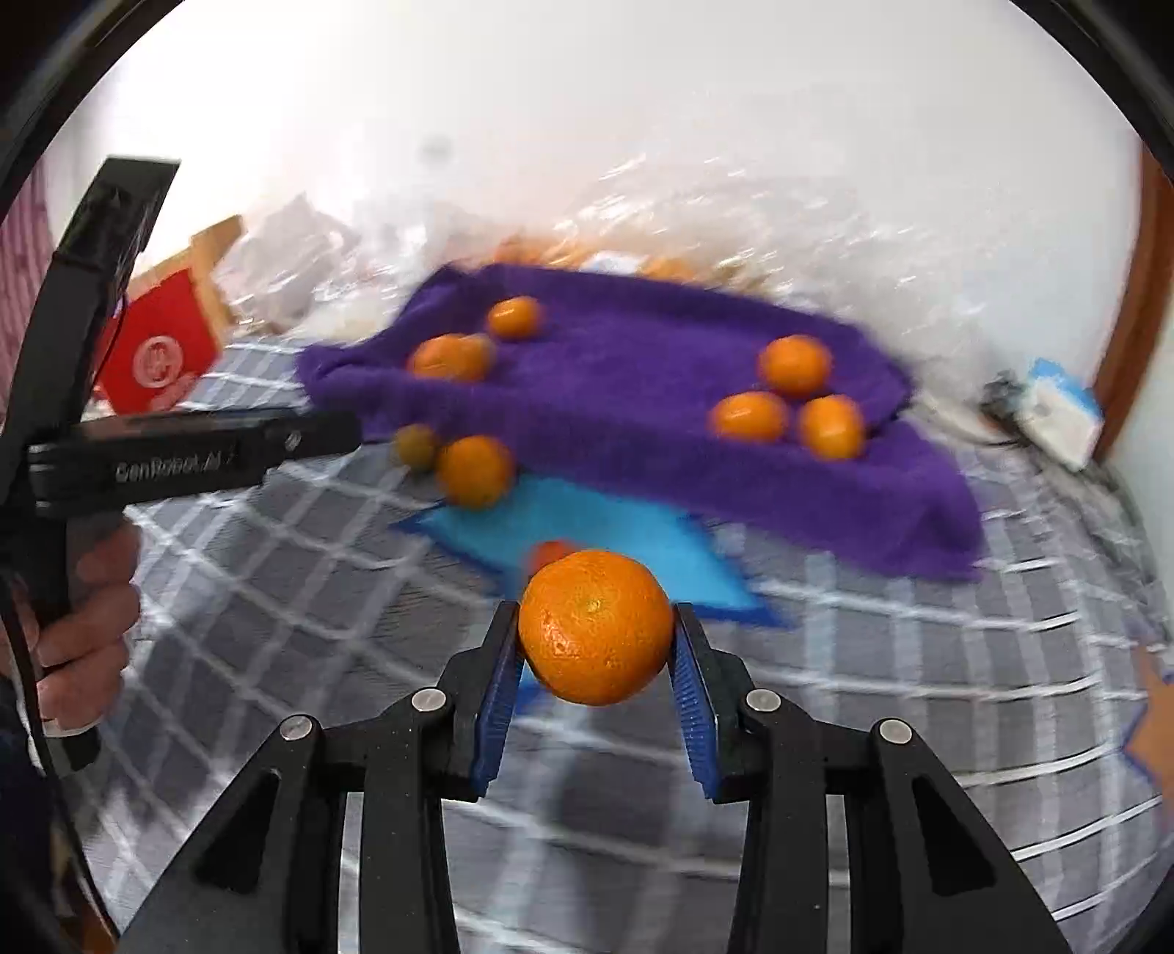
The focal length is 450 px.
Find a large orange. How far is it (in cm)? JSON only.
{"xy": [596, 617], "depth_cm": 9.9}
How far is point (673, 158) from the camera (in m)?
0.377
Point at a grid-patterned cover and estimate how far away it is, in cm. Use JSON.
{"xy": [283, 597], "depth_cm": 15.9}
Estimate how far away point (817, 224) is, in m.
0.340
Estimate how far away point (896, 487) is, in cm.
16.5
